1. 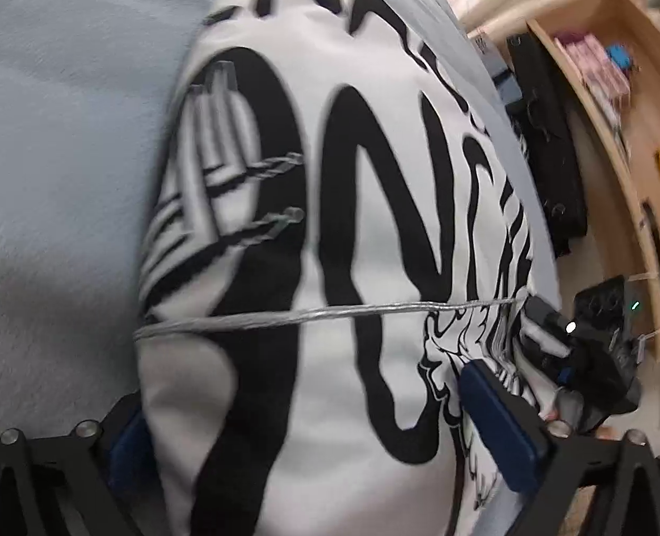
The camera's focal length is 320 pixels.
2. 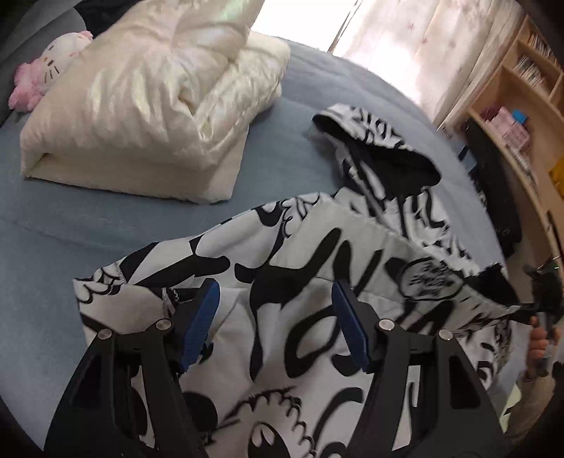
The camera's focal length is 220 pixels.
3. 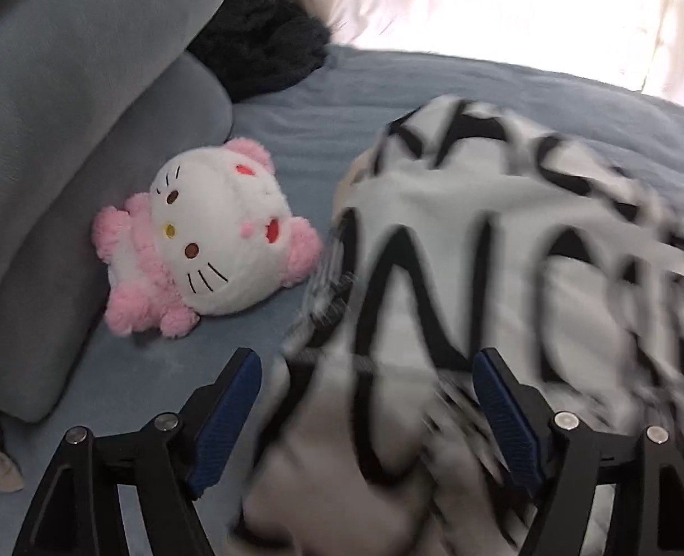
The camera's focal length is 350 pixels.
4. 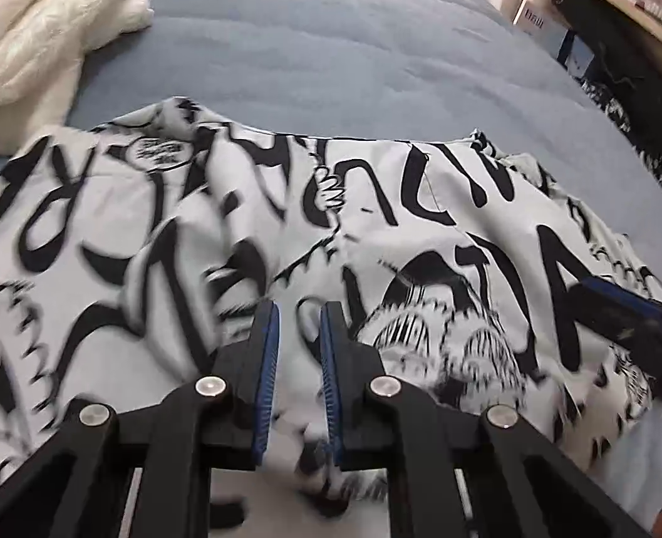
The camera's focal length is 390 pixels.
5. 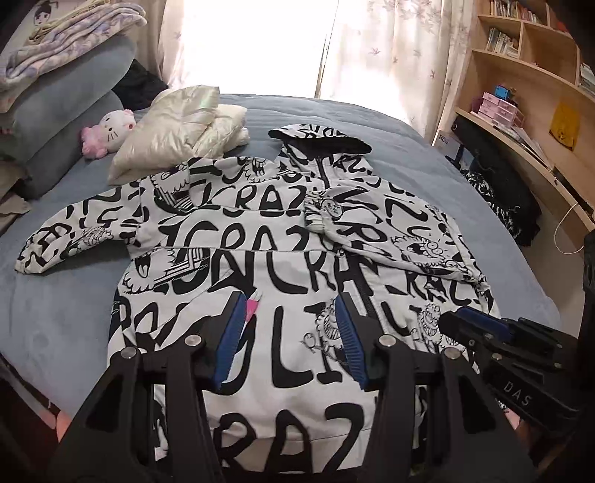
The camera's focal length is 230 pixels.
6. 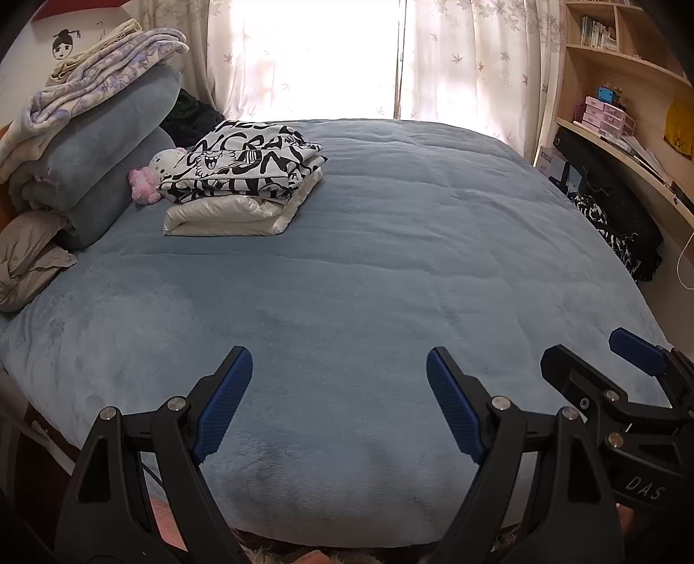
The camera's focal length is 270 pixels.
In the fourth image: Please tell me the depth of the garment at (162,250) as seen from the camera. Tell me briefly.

Approximately 22.5 cm.

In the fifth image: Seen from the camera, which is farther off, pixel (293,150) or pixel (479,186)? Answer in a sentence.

I'd go with pixel (479,186).

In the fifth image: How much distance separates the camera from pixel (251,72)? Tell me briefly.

Depth: 132.0 cm.

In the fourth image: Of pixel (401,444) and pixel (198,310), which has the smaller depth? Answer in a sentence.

Pixel (401,444) is in front.

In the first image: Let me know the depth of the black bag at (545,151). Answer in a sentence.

That's 86.4 cm.

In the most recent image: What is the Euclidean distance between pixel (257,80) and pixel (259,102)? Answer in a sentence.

It comes to 15.1 cm.

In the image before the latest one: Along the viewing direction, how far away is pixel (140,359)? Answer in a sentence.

The depth is 6.5 cm.

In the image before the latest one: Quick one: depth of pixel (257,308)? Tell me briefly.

Maybe 30.6 cm.

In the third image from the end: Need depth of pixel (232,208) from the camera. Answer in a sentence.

It's 24.6 cm away.

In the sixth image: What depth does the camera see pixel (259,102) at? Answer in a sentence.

I'd say 134.4 cm.

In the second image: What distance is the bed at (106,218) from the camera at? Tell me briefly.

Roughly 16.1 cm.

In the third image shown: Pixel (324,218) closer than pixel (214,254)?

no

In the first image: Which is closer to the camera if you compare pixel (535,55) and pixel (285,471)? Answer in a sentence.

Pixel (285,471) is closest.

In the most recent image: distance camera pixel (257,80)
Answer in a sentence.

I'd estimate 124.3 cm.

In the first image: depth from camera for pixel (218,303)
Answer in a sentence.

I'd estimate 6.6 cm.

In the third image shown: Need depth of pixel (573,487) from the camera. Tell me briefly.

Around 4.9 cm.

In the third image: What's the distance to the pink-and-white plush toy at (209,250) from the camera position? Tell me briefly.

Somewhere near 28.0 cm.

